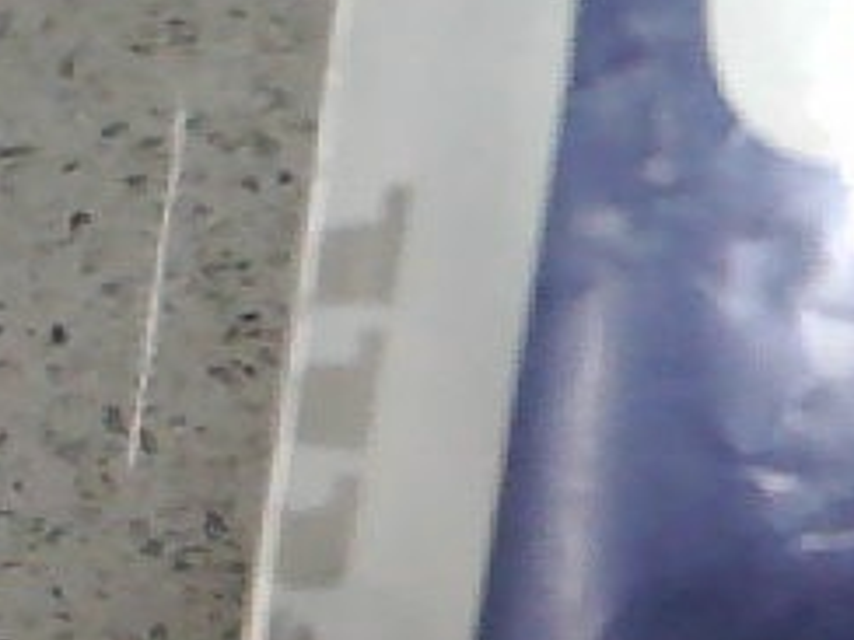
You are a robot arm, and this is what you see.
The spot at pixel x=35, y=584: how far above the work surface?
around 0.0 centimeters

